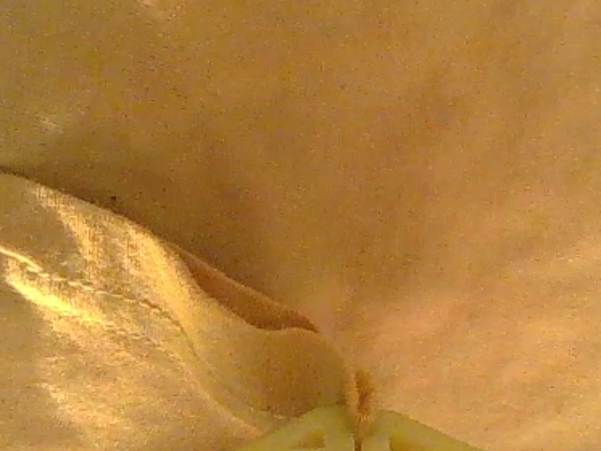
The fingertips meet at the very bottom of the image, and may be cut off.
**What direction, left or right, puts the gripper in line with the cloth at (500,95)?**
right

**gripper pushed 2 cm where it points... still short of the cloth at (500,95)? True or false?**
true

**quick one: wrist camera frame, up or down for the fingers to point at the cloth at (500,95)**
up

